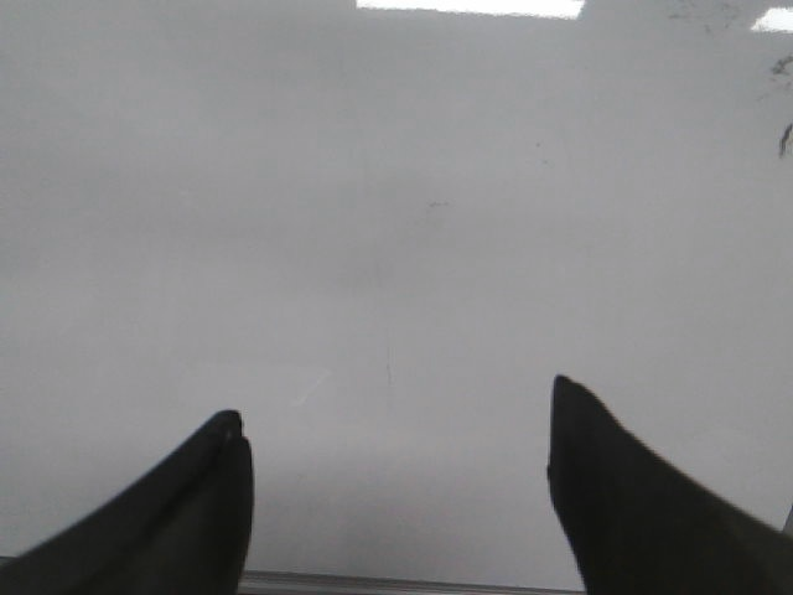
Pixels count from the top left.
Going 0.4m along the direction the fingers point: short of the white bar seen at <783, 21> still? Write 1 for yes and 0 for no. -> 0
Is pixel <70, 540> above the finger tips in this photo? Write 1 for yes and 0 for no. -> 0
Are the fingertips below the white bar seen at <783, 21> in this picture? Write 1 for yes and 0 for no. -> 1
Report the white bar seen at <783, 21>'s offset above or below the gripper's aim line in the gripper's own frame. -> Up: 0.083m
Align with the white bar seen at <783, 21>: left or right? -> Right
